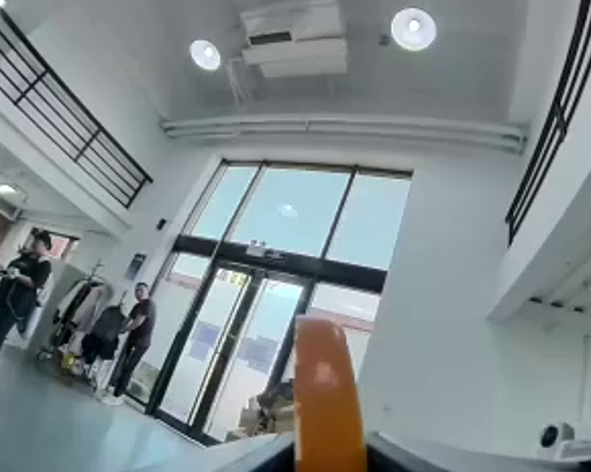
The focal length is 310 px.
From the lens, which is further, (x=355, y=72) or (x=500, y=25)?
(x=355, y=72)

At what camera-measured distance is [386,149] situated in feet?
14.193

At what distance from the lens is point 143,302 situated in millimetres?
3959

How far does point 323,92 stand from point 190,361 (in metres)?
4.695

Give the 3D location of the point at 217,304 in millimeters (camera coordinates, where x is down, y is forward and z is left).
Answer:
(923, 4113, 1091)

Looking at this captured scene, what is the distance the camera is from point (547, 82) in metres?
2.733

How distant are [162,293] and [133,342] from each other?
3.082ft

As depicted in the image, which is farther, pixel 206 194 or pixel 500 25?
pixel 206 194

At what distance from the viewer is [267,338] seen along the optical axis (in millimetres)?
3634

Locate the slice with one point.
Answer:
(329, 438)

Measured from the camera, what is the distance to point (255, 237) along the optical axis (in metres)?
4.558

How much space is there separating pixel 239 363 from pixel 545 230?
134.61 inches

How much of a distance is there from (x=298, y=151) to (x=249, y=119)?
3.214ft

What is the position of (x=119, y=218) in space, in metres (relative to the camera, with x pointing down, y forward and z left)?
(-0.362, 4.968, 3.003)

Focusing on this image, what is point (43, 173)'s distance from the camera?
12.345ft

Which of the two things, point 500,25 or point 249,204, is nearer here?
point 500,25

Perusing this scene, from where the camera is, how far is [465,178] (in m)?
3.713

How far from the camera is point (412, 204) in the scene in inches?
147.44
